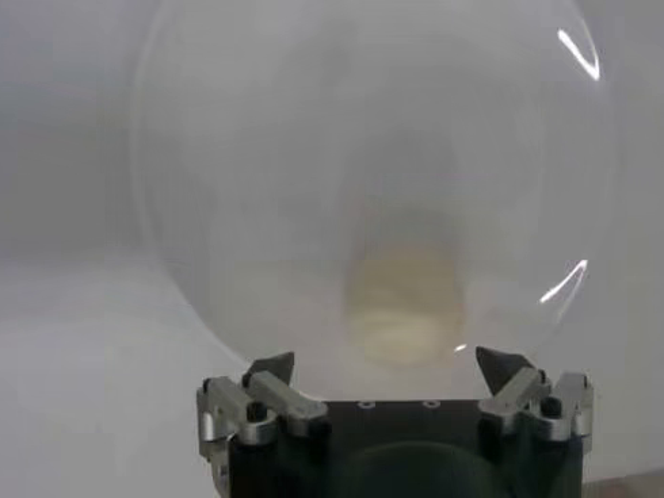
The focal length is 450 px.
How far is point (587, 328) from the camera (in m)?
0.360
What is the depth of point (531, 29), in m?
0.296
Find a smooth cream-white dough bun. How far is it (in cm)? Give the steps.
Location: (405, 309)
Opposite edges: (405, 245), (405, 364)
Apparent size = 364 − 245 = 119 px
Actual size ≈ 8.4 cm
Depth = focal length × actual size / apparent size = 450 × 8.4 / 119 = 31.8 cm
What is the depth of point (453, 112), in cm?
30.0
